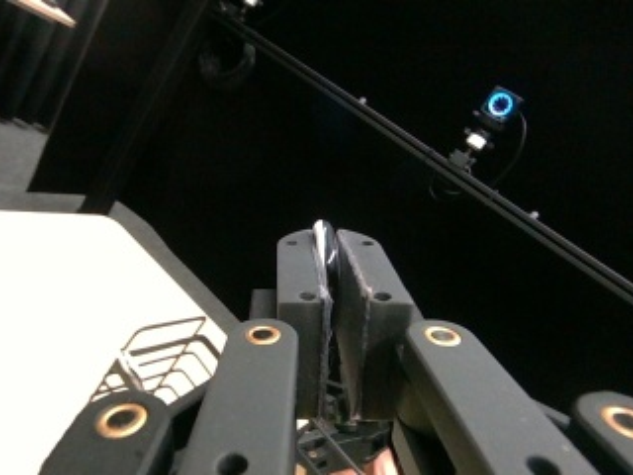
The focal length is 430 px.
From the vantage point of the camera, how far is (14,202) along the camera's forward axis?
1.618 metres

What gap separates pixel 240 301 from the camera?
1.523 meters

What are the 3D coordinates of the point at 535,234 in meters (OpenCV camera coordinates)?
(0.535, -0.007, 1.091)

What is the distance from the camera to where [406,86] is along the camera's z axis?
48.77 inches

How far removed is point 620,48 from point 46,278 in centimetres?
125.9

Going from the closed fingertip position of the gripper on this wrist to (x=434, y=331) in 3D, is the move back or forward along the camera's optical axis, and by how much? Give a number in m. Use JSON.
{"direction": "back", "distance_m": 0.040}

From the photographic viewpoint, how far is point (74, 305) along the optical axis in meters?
0.432

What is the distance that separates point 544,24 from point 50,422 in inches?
50.72

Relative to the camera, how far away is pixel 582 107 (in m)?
1.074

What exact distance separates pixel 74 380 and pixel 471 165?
1.069m

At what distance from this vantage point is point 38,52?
78.57 inches

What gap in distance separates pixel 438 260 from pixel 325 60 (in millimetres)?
699

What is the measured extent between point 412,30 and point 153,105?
899mm

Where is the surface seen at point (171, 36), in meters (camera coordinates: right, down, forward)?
(-0.502, -0.693, 1.445)

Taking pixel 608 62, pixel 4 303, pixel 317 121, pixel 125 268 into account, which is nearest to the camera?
pixel 4 303

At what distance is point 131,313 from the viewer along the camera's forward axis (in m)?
0.478

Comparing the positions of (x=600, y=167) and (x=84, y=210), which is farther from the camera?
(x=84, y=210)

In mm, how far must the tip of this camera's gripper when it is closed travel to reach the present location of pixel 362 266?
25

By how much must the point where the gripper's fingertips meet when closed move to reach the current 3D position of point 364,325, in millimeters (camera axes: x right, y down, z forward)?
(7, 8, -36)

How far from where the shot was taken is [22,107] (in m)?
2.137

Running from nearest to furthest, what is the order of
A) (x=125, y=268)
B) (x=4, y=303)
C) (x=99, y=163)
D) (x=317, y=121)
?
(x=4, y=303) → (x=125, y=268) → (x=317, y=121) → (x=99, y=163)

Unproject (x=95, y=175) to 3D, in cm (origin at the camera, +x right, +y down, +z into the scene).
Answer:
(-83.6, -23.6, 156.9)

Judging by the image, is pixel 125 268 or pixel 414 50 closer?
pixel 125 268

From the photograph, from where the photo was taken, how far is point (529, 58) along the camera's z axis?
1.115 meters

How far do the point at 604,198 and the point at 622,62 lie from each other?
0.317 meters

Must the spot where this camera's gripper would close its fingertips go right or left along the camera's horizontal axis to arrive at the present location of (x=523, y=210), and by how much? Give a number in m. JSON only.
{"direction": "right", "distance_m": 0.511}

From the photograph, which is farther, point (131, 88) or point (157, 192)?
point (157, 192)
